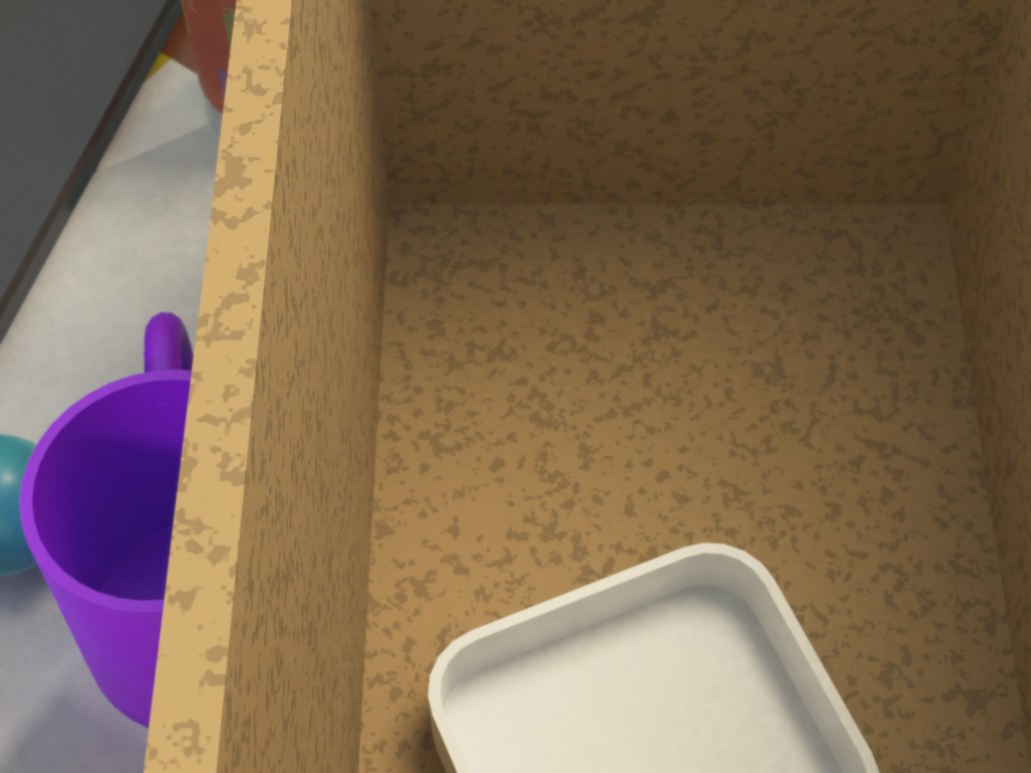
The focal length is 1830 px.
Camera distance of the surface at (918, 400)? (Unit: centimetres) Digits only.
55.0
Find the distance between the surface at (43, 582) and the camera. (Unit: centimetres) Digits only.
52.1
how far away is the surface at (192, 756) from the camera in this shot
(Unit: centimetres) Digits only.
26.2
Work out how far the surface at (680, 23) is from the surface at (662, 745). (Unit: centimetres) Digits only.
20.2
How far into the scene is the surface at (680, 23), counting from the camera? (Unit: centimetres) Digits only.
52.1
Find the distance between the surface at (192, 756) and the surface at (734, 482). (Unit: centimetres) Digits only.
29.6
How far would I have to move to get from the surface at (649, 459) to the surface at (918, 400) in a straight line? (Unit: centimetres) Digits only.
8.4
